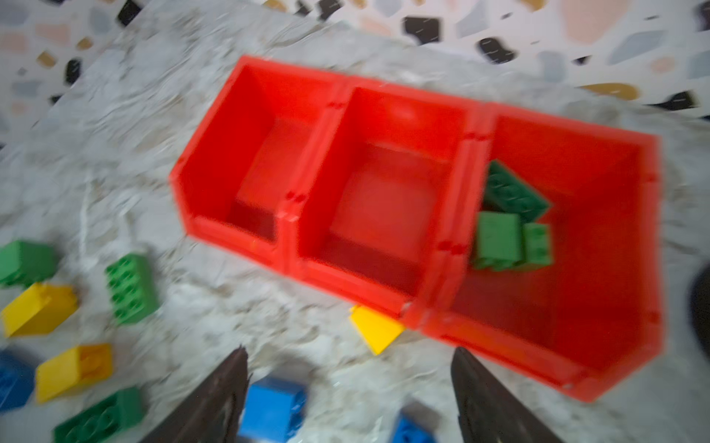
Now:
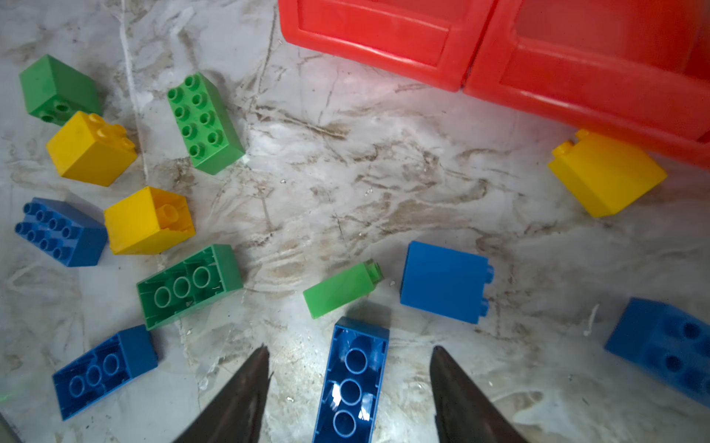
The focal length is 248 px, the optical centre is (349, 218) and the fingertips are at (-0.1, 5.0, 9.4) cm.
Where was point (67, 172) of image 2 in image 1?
[14, 333]
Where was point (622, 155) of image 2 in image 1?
[380, 316]
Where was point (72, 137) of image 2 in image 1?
[23, 307]
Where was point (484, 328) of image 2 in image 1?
[312, 440]
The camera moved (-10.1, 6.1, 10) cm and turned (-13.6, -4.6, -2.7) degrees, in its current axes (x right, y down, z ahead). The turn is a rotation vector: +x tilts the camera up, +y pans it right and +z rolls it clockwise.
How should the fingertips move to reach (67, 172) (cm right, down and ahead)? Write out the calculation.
Match in image 1: (14, 333)
Lens distortion: small, but non-square pixels can throw off triangulation
Depth by eye ≈ 18.7 cm
Right of the camera ≈ -21.4 cm
Down from the camera ≈ -3.3 cm
From the fingertips = (right, down, depth) - fingertips = (-21.4, -3.3, 18.7) - (-0.1, 5.0, 9.4) = (-21.3, -8.3, 9.3) cm
Would the fingertips close on that exact spot? no
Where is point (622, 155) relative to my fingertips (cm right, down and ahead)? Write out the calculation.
Match in image 1: (380, 316)
Lens distortion: small
With the camera's turn undone = (380, 316) rotated by (13.6, 4.6, 2.7) degrees = (395, 255)
Parallax in x = 395 - 622 = -227 px
Pixels from centre = 395 - 349 = 46 px
Depth = (focal length × move right - pixels from centre × move ahead) / parallax = (248 × (-10.1) - 46 × 10) / (-227) = (-2504.8 - 460) / (-227) = -2964.8 / (-227) = 13.1 cm
Right of the camera ≈ 14.4 cm
Down from the camera ≈ -3.1 cm
From the fingertips = (right, down, depth) - fingertips = (14.4, -3.1, 13.1) - (-0.1, 5.0, 9.4) = (14.5, -8.1, 3.7) cm
Would the fingertips close on that exact spot? no
